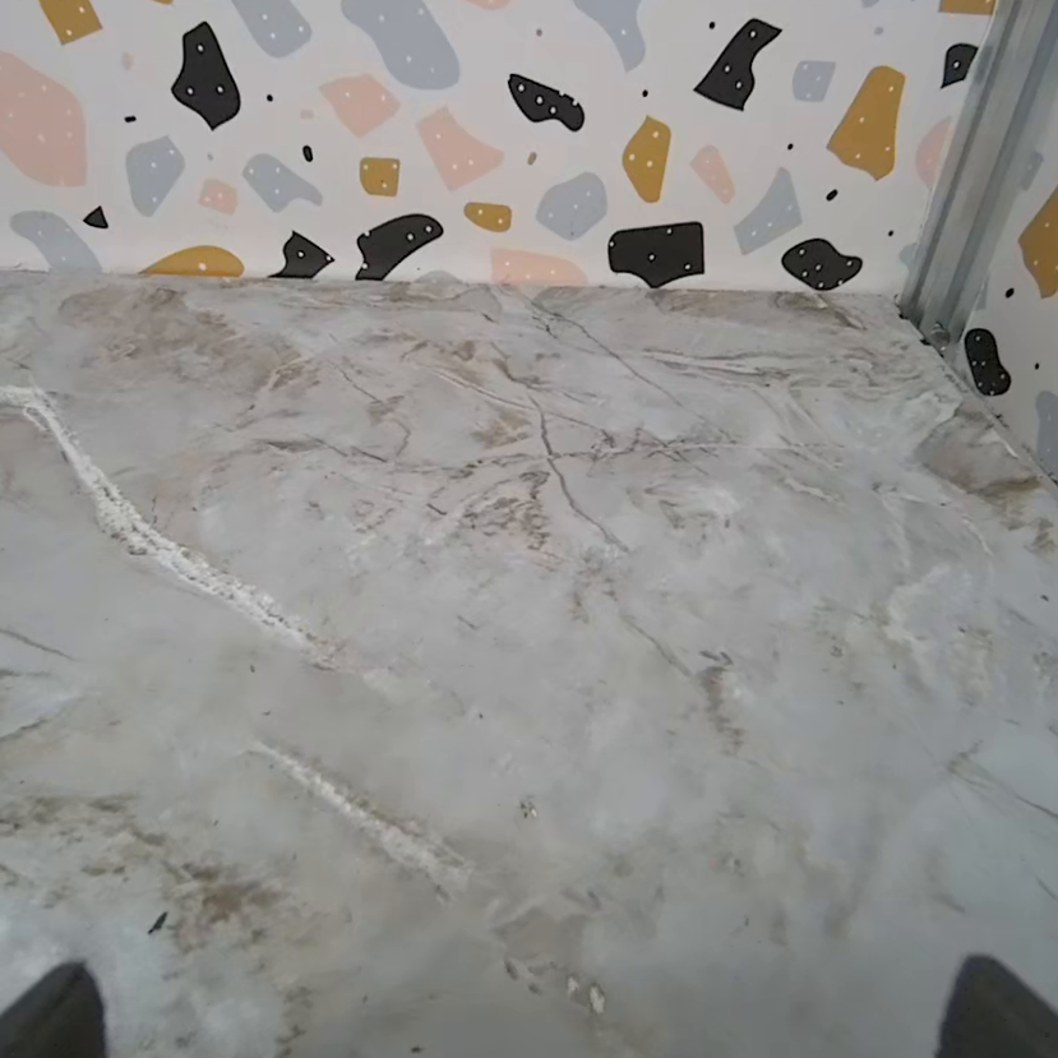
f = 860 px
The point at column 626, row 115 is 72 millimeters above the tabletop.
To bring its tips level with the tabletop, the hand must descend 96 millimeters.
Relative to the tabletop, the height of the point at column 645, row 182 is 40 millimeters.
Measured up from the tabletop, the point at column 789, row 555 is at 0 millimeters.
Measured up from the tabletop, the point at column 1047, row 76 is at 108 millimeters.
